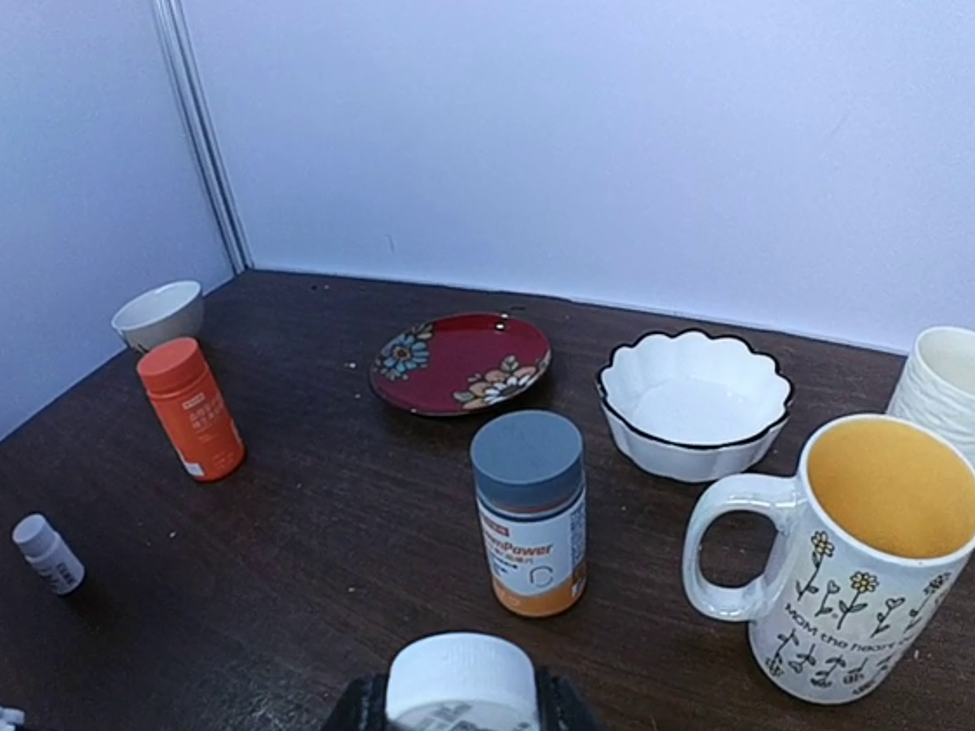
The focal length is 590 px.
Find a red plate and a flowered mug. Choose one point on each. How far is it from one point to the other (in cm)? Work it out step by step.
Red plate: at (462, 359), depth ≈ 52.8 cm
Flowered mug: at (862, 556), depth ≈ 16.9 cm
Offset in the image plane ≈ 16.1 cm
Depth offset = 52.8 - 16.9 = 35.9 cm
Distance = sqrt(offset in the image plane^2 + depth offset^2) = sqrt(16.1^2 + 35.9^2) = 39.3 cm
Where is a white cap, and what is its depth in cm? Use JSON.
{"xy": [462, 702], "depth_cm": 7.3}
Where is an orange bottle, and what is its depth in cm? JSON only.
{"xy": [190, 408], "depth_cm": 41.0}
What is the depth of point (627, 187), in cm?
53.6
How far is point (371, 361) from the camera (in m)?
0.565
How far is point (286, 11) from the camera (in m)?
0.608
